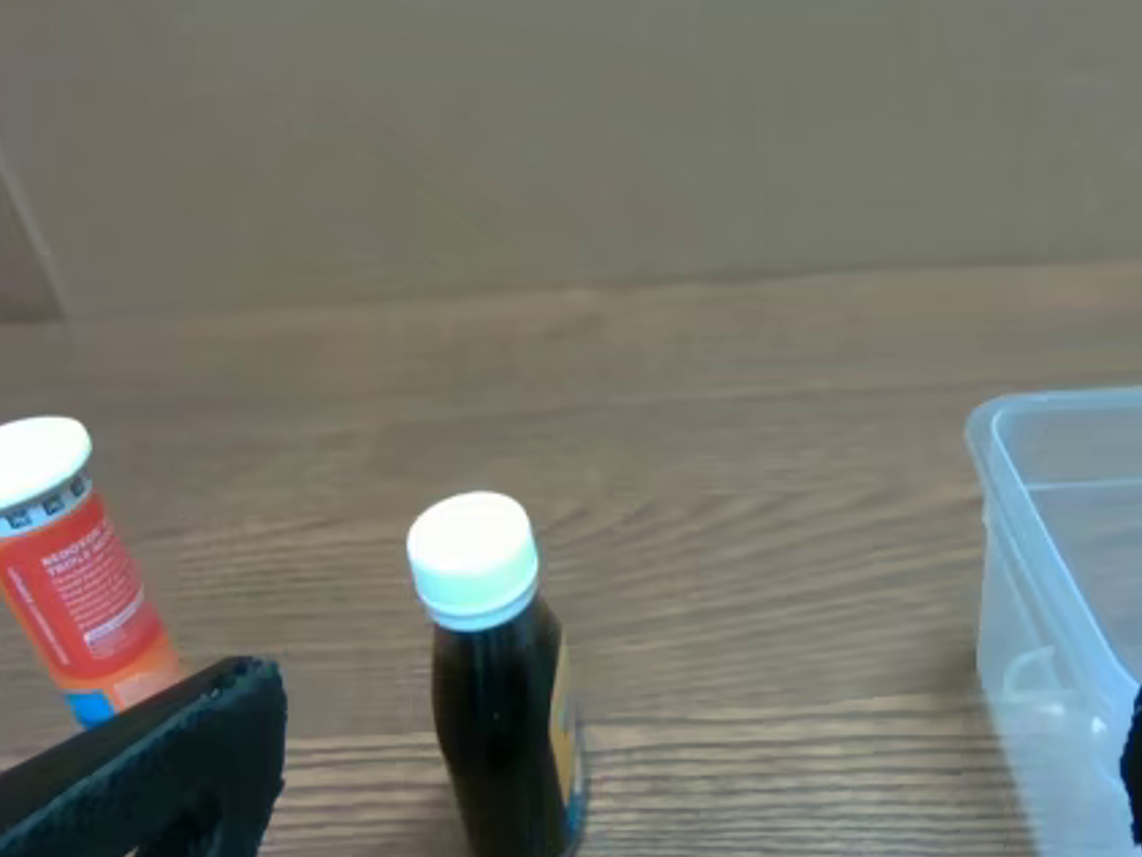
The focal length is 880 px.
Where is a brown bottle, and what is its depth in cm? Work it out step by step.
Position in the image: (503, 711)
Edge pixels: (432, 699), (565, 677)
Apparent size = sqrt((565 - 432)^2 + (699 - 677)^2) = 135 px
True size ≈ 3.3 cm
Depth = focal length * true size / apparent size = 880 * 3.3 / 135 = 21.5 cm
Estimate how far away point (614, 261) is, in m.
0.615
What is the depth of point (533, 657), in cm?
21.8
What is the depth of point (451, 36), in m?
0.540
